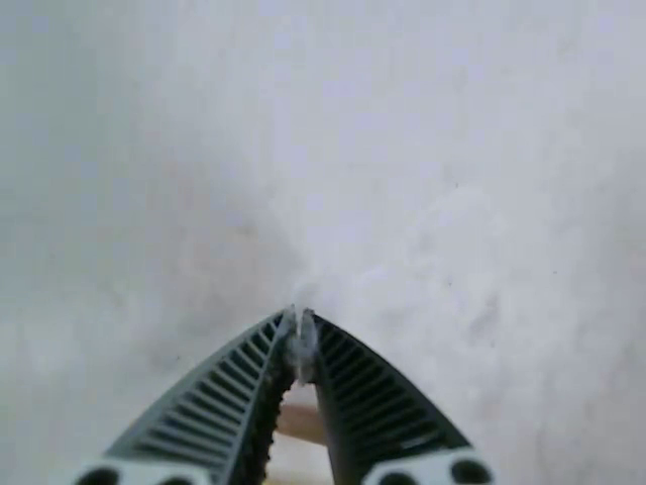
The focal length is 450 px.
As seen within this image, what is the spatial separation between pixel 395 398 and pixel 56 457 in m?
0.109

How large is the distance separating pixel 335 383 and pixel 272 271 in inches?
1.89

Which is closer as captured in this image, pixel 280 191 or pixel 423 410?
pixel 423 410

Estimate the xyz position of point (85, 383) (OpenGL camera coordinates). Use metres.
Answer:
(-0.071, -0.042, -0.137)

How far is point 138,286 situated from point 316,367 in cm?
6.2

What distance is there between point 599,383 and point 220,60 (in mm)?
158

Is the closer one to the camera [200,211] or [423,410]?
[423,410]

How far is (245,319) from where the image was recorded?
0.458 ft

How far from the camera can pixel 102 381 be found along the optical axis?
0.450ft

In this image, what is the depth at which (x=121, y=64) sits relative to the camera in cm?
13.5

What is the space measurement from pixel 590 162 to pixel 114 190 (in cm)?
14.9

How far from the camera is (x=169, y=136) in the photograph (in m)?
0.136

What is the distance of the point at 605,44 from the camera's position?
0.146 m

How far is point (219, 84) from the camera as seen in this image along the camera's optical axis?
0.449 ft

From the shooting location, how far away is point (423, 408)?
91 millimetres

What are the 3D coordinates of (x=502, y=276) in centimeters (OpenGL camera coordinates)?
(5.7, -1.0, -14.5)

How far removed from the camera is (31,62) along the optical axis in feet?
0.436

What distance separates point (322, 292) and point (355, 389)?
0.046 meters

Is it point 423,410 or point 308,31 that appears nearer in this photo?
point 423,410

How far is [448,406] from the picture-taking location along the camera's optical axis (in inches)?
5.73

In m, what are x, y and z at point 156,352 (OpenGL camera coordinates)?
(-0.050, -0.033, -0.138)
